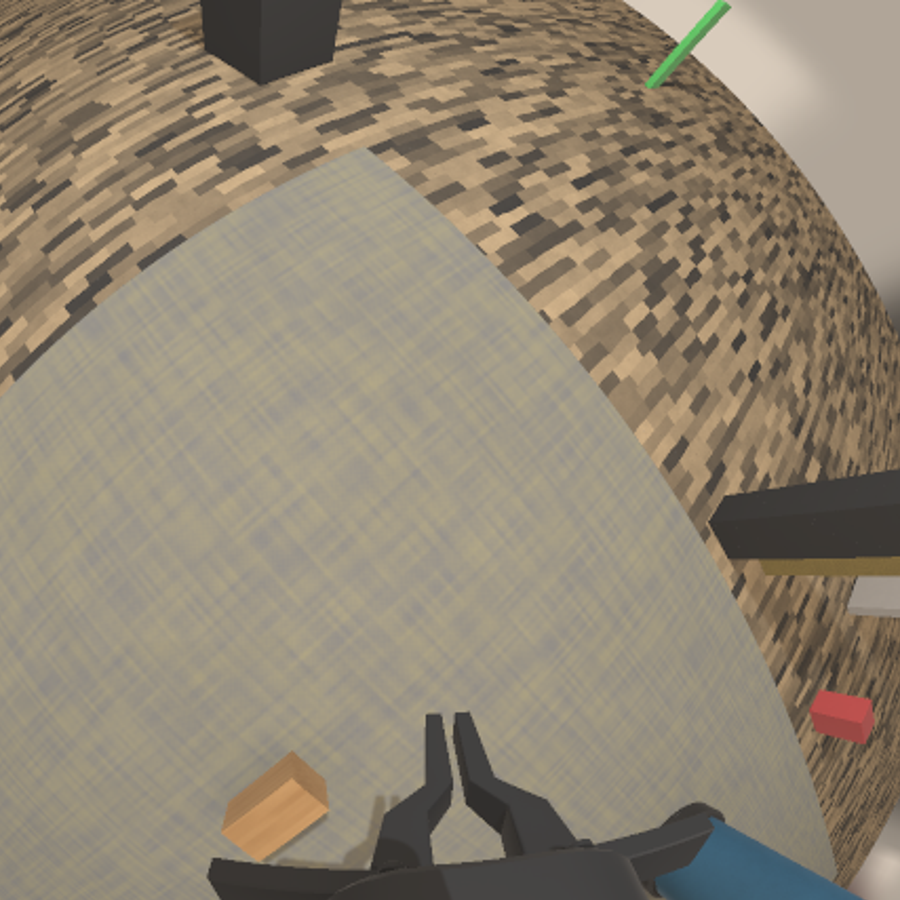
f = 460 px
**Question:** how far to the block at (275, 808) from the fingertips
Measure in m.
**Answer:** 0.126 metres

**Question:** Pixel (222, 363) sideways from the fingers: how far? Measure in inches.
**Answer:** Left 4.1 inches

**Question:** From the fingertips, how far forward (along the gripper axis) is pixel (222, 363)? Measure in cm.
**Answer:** 14.3 centimetres

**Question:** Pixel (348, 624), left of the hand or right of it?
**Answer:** Left

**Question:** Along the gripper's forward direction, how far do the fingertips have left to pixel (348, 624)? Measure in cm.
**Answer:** 10.7 centimetres

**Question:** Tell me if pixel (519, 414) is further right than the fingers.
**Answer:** Yes

